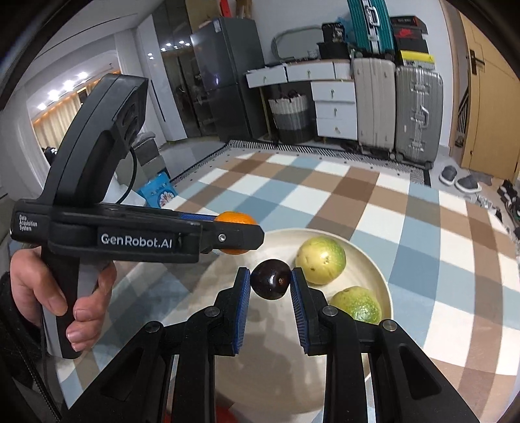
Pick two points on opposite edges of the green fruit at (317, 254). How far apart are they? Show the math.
Real size ≈ 4.7 cm
Edges: (306, 240), (335, 278)
Size in the image = √((335 − 306)² + (278 − 240)²) = 48 px
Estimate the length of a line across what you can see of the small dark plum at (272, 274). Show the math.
Real size ≈ 2.7 cm
Edges: (260, 296), (281, 260)
Size in the image = √((281 − 260)² + (296 − 260)²) = 42 px
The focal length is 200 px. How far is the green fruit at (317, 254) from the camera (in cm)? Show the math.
Distance from the camera = focal length × real size / size in the image = 200 × 4.7 / 48 = 19.6 cm
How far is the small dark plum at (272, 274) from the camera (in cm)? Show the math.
Distance from the camera = focal length × real size / size in the image = 200 × 2.7 / 42 = 12.9 cm
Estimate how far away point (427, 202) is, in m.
0.268
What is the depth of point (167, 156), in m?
2.595
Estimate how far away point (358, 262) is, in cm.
19.7
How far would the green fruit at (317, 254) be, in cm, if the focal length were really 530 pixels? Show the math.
Distance from the camera = focal length × real size / size in the image = 530 × 4.7 / 48 = 51.9 cm
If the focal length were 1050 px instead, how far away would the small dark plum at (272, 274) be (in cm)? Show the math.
Distance from the camera = focal length × real size / size in the image = 1050 × 2.7 / 42 = 67.5 cm
